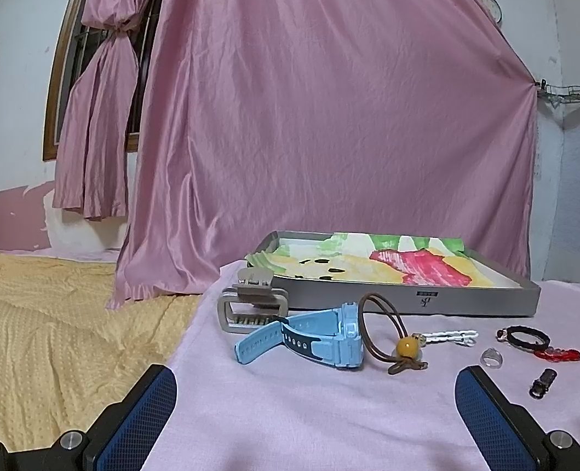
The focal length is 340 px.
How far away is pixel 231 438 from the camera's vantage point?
0.160m

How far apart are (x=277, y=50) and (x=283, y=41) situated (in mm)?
47

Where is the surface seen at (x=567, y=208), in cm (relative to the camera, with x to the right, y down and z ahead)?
(127.1, -17.0, 117.1)

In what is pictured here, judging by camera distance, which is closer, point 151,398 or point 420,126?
point 151,398

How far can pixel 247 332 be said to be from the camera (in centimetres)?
29.0

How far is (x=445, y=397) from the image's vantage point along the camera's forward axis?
19.7cm

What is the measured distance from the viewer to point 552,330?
293 mm

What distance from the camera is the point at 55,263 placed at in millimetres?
1380

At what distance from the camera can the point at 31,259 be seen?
140.3cm

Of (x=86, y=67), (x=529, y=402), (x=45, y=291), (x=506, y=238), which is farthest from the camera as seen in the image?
(x=86, y=67)

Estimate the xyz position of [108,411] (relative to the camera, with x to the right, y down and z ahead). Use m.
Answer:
(-0.052, 0.047, 0.074)

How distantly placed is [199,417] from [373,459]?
10.3 cm

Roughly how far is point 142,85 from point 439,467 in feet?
5.476

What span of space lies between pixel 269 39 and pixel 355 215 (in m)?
0.751

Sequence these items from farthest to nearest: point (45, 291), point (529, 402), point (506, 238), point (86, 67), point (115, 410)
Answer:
point (86, 67) > point (506, 238) > point (45, 291) > point (529, 402) > point (115, 410)

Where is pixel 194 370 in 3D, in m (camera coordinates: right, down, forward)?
(-0.070, 0.094, 0.219)

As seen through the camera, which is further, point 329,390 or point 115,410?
point 329,390

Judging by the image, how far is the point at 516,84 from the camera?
109.6 cm

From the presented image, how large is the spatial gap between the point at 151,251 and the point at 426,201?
1000 mm

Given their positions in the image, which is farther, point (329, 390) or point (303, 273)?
point (303, 273)

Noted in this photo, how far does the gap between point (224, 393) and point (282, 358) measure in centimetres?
6.3

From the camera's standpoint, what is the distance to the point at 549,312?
0.345 m

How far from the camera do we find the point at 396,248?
0.555 m
